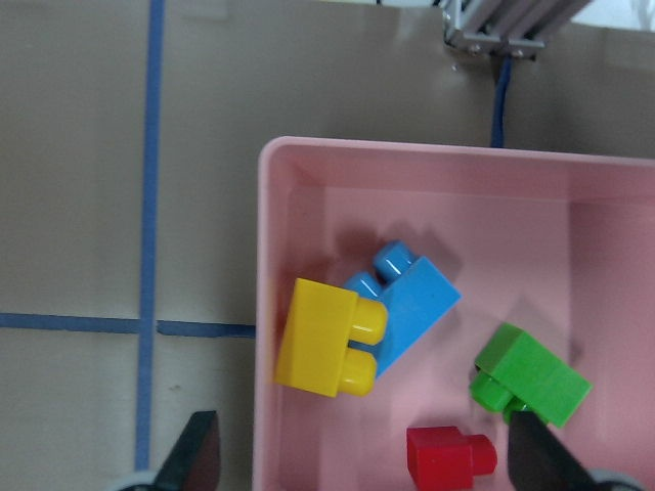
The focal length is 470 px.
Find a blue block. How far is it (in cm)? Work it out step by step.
Pixel: (415, 292)
Edge pixels: (360, 273), (420, 336)
Size in pixels = √((420 − 360)² + (336 − 273)²) = 87 px
Physical size ≈ 5.7 cm
Distance from the camera = focal length × physical size ÷ size in pixels = 470 × 5.7 ÷ 87 = 30.8 cm
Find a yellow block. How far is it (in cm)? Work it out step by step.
Pixel: (329, 316)
Edge pixels: (319, 393), (345, 289)
Size in pixels = √((345 − 319)² + (393 − 289)²) = 107 px
Physical size ≈ 6.2 cm
Distance from the camera = focal length × physical size ÷ size in pixels = 470 × 6.2 ÷ 107 = 27.2 cm
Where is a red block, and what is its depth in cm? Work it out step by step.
Pixel: (444, 457)
Edge pixels: (407, 460), (496, 456)
Size in pixels = √((496 − 407)² + (460 − 456)²) = 89 px
Physical size ≈ 6.0 cm
Distance from the camera = focal length × physical size ÷ size in pixels = 470 × 6.0 ÷ 89 = 31.7 cm
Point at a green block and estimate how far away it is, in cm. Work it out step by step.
Pixel: (522, 375)
Edge pixels: (504, 411), (550, 352)
Size in pixels = √((550 − 504)² + (411 − 352)²) = 75 px
Physical size ≈ 5.3 cm
Distance from the camera = focal length × physical size ÷ size in pixels = 470 × 5.3 ÷ 75 = 33.2 cm
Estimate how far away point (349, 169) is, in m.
0.284
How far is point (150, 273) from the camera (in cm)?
33.7
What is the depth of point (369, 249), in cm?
34.3
